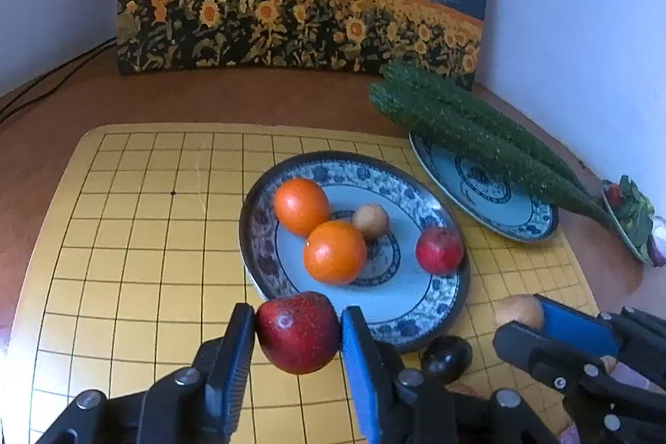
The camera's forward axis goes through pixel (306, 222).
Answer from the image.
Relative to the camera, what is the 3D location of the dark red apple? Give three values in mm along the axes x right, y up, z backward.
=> (2, -35, -107)
